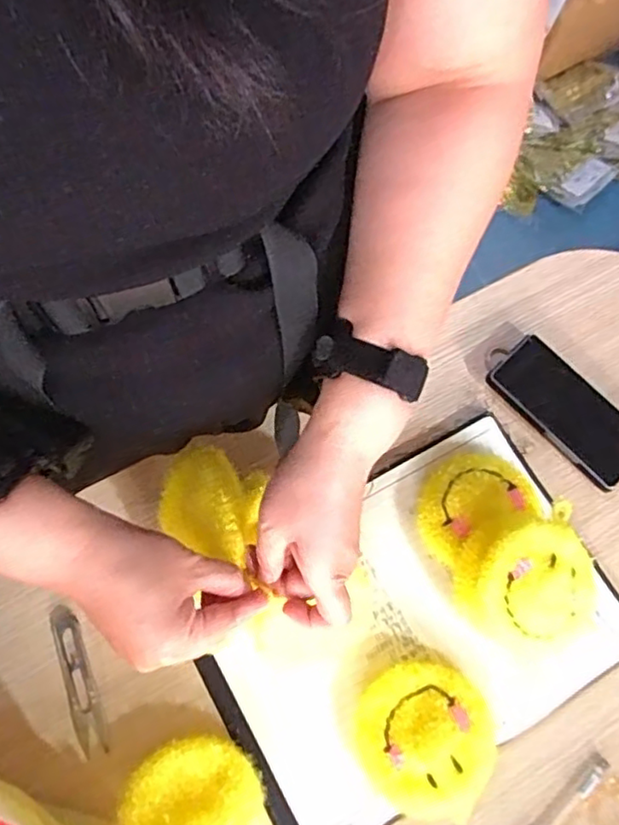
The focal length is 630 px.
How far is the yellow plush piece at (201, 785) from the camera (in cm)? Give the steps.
Edge pixels: (121, 793), (265, 793)
Physical size: about 11.4 cm
Apparent size = 265 - 121 = 144 px
Depth = focal length * physical size / apparent size = 630 * 11.4 / 144 = 49.9 cm
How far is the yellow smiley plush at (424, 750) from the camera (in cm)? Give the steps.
Edge pixels: (423, 659), (423, 819)
Physical size: about 13.7 cm
Apparent size = 819 - 659 = 160 px
Depth = focal length * physical size / apparent size = 630 * 13.7 / 160 = 53.9 cm
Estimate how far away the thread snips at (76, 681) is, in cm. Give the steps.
Edge pixels: (59, 603), (96, 751)
Physical size: about 13.4 cm
Apparent size = sqrt((96 - 59)^2 + (751 - 603)^2) = 153 px
Depth = focal length * physical size / apparent size = 630 * 13.4 / 153 = 55.2 cm
